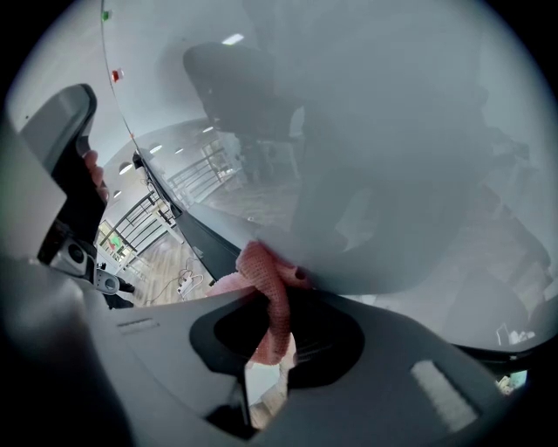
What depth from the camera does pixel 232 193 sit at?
0.329ft

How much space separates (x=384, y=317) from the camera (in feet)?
0.157

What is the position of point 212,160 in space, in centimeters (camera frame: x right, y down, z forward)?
(-5.5, -4.9, 9.3)

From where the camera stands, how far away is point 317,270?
86 millimetres

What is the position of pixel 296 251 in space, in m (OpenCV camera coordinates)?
(0.010, 0.021, 0.090)

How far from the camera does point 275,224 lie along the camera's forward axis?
0.285 feet

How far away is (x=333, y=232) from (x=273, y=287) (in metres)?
0.059

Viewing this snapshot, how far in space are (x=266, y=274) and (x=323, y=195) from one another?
6.9 centimetres

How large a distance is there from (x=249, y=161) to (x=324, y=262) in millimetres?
74

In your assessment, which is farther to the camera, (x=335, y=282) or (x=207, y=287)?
(x=207, y=287)

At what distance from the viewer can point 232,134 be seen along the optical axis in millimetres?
63

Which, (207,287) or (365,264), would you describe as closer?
(365,264)

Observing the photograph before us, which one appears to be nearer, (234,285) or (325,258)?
(325,258)

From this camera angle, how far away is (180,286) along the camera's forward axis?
1.221 m

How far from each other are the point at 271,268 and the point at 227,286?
0.049 m

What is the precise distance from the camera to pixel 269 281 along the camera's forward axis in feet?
0.296

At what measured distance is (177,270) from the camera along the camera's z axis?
1.497m

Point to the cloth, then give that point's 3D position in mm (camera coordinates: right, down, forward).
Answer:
[268,293], at (-9, 51, 86)
